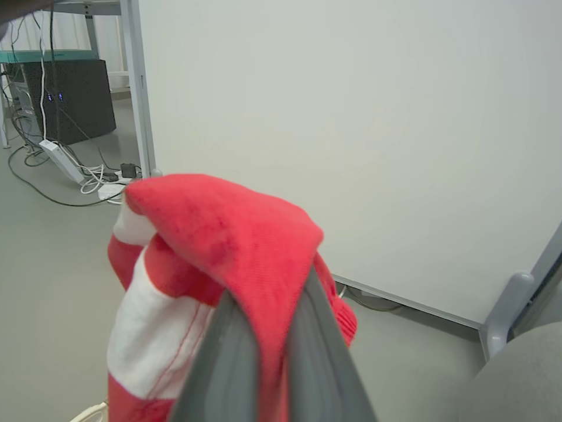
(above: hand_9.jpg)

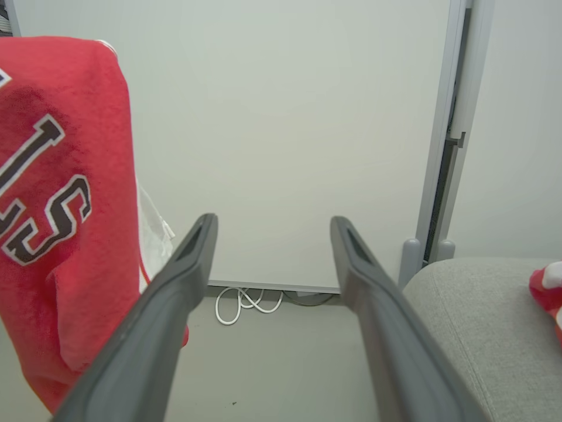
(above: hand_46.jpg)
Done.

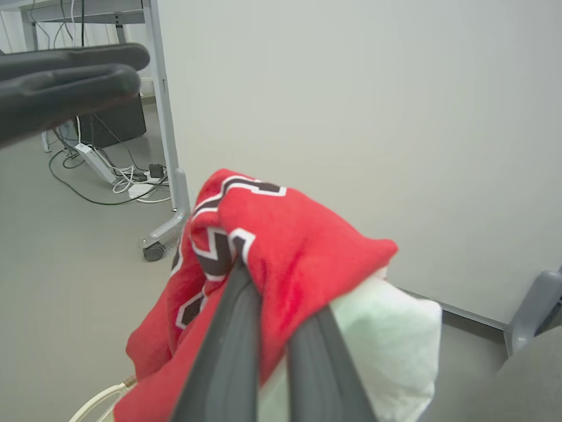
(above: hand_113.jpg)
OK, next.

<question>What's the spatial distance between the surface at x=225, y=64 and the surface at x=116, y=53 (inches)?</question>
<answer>24.9 inches</answer>
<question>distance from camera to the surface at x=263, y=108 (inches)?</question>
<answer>26.8 inches</answer>
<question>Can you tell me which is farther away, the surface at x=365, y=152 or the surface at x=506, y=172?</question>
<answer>the surface at x=365, y=152</answer>
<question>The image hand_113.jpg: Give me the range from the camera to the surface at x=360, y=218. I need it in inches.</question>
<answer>26.8 inches</answer>
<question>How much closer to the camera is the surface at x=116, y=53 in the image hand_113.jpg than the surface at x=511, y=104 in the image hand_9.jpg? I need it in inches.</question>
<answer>13.8 inches</answer>
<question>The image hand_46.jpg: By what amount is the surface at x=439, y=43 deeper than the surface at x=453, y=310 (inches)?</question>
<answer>7.5 inches</answer>
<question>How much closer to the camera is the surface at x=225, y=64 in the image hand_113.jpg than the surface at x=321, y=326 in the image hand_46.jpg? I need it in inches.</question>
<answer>4.2 inches</answer>
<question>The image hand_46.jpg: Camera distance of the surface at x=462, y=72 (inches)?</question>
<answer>22.4 inches</answer>
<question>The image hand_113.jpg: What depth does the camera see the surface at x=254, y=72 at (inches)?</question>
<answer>25.5 inches</answer>
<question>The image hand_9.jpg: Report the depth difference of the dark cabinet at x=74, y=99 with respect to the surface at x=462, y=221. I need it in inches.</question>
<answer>43.9 inches</answer>
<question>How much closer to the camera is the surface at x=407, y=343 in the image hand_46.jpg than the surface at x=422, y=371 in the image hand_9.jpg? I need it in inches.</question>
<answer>22.5 inches</answer>
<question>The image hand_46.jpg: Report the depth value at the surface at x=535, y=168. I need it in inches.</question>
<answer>24.1 inches</answer>
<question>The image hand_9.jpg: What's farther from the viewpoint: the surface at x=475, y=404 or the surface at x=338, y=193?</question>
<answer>the surface at x=338, y=193</answer>
